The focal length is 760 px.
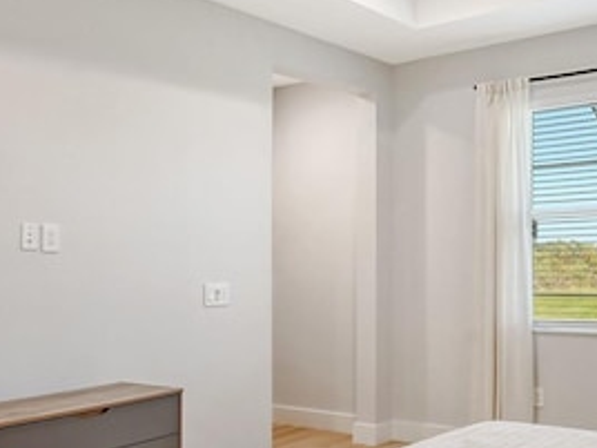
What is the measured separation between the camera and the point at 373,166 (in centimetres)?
503

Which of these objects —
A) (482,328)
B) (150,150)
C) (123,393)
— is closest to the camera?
(123,393)

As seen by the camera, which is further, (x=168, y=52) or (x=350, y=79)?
(x=350, y=79)

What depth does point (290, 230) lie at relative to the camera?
5.90 meters

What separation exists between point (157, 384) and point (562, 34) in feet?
9.70

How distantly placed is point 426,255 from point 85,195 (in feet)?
7.48

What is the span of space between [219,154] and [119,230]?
2.35ft

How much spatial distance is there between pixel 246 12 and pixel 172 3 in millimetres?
460

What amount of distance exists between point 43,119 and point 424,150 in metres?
2.47

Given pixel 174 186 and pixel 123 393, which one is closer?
pixel 123 393

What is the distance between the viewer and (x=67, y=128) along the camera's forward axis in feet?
11.2

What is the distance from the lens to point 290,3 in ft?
13.2

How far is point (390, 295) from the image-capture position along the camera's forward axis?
508 centimetres

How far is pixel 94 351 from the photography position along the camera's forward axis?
344 centimetres

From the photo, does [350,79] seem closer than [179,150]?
No

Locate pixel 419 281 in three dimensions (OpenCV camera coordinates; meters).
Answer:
(0.80, 0.38, 4.93)

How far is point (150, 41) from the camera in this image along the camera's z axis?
12.3ft

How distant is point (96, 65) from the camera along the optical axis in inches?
139

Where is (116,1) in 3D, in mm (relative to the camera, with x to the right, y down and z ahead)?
(-788, -983, 3634)

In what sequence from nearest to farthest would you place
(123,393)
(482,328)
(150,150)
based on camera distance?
(123,393) < (150,150) < (482,328)

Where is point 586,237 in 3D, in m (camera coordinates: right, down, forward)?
(1.68, 0.07, 4.28)

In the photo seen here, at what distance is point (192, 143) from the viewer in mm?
3904

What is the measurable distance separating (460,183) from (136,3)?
85.3 inches
